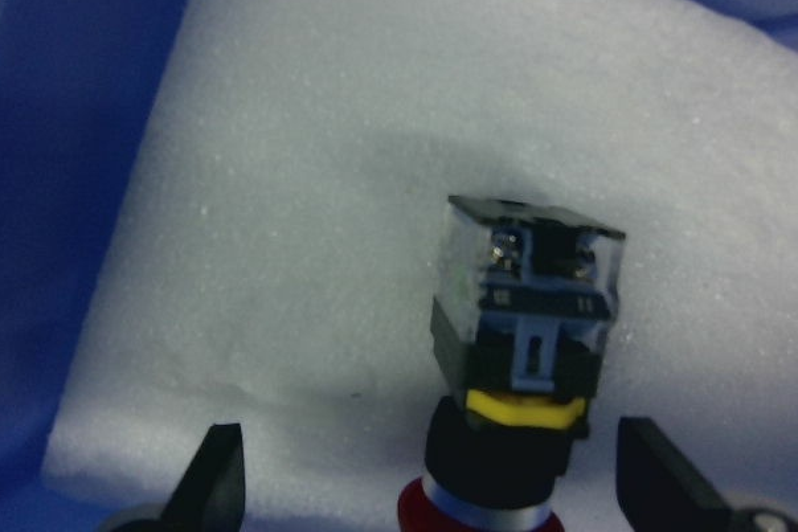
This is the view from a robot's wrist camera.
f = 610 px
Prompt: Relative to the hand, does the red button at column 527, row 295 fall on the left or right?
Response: Right.

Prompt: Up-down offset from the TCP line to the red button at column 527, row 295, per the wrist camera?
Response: Up 47 mm.

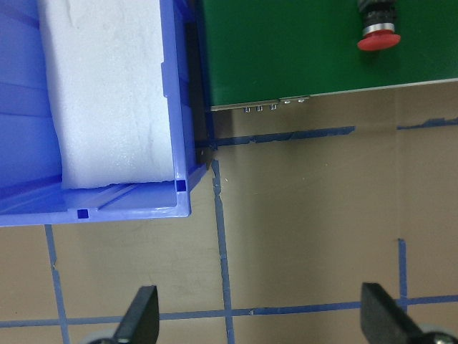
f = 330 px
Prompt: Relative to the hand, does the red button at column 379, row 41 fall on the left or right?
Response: Right.

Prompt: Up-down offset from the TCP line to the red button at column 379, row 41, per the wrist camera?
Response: Up 168 mm.

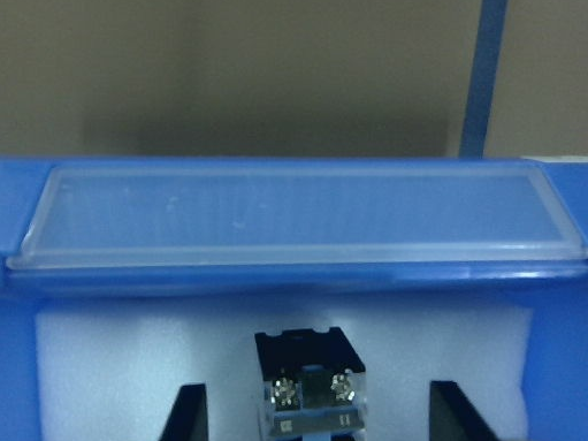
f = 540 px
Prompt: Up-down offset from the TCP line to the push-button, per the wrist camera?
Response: Up 5 mm.

